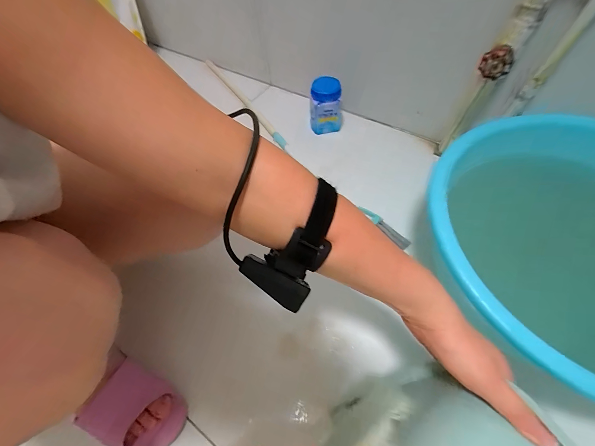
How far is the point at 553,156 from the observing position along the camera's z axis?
445 mm

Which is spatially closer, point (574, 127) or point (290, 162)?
point (290, 162)

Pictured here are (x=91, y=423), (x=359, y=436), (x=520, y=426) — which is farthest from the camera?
(x=91, y=423)

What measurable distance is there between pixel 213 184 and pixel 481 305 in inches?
12.84

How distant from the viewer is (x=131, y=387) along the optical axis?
1.327ft

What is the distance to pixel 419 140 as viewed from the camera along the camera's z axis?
0.682 m

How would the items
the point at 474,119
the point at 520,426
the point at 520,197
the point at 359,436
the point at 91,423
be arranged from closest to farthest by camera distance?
the point at 520,426 < the point at 359,436 < the point at 91,423 < the point at 520,197 < the point at 474,119

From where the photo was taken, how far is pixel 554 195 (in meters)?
0.471

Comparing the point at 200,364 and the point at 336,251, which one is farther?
the point at 200,364

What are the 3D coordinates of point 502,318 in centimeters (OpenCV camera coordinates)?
(23.1, 10.8, 30.2)

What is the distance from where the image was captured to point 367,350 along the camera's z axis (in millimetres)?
446

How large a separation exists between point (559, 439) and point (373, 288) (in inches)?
6.47

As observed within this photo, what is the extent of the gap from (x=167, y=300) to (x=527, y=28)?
0.712 meters

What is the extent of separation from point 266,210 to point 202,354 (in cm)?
34.5

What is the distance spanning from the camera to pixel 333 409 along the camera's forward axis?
41.5 cm

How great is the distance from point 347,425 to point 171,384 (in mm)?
288

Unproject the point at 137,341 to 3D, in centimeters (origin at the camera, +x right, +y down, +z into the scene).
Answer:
(-25.1, 18.5, 41.9)

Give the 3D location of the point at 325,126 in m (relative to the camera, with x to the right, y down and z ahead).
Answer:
(0.076, -0.257, 0.709)

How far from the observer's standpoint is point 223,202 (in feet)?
0.700

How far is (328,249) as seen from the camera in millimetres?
231

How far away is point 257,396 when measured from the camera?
427 mm

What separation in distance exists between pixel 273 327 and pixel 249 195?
0.323m

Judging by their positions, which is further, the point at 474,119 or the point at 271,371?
the point at 474,119
